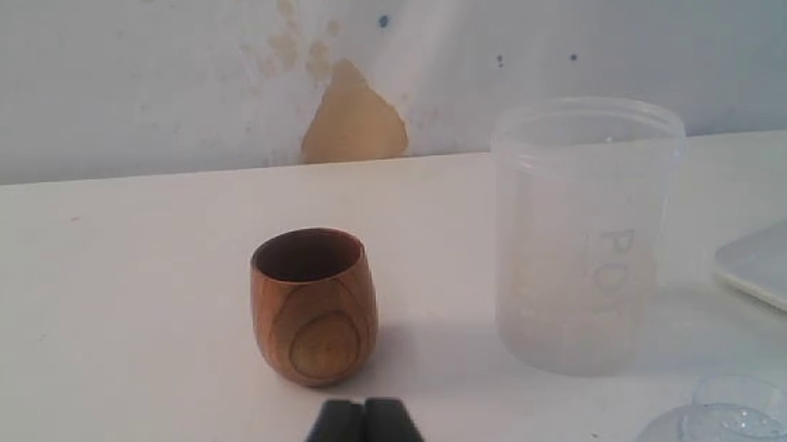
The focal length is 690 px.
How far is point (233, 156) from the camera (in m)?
0.733
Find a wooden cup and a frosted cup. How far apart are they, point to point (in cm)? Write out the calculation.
Wooden cup: pixel (314, 339), depth: about 38.1 cm
Frosted cup: pixel (584, 164), depth: about 34.8 cm
Difference in the image plane: about 16.4 cm
Depth difference = 38.1 - 34.8 = 3.3 cm
Straight-line distance = sqrt(difference in the image plane^2 + depth difference^2) = sqrt(16.4^2 + 3.3^2) = 16.7 cm
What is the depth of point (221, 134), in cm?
72.2
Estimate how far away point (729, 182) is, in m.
0.615
